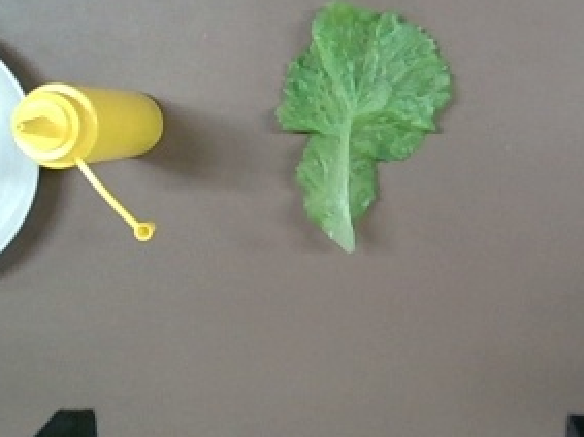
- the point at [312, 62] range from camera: 572 mm
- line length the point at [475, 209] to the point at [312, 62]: 160 mm
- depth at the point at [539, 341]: 589 mm
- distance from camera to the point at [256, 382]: 620 mm
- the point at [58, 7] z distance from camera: 595 mm
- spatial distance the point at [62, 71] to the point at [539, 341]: 405 mm
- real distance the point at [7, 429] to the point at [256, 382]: 193 mm
